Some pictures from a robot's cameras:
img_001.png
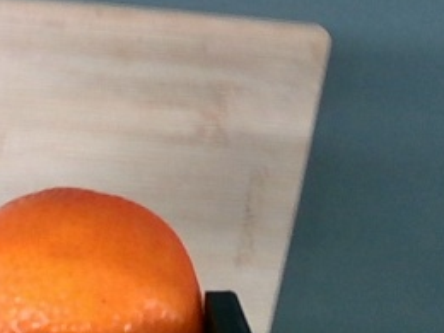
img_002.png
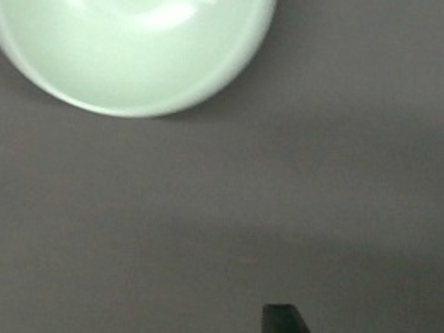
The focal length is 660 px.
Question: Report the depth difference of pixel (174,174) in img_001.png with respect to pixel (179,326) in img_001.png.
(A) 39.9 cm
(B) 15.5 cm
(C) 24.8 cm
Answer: (C)

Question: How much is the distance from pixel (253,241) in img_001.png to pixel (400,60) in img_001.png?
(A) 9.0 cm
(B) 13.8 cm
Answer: (B)

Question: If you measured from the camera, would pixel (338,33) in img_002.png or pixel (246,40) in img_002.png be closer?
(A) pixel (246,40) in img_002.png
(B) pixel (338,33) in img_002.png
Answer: (A)

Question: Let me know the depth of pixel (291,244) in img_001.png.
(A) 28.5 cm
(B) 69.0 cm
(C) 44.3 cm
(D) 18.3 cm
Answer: (C)

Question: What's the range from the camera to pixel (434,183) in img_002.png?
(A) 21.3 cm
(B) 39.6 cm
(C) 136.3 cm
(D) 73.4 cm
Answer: (B)

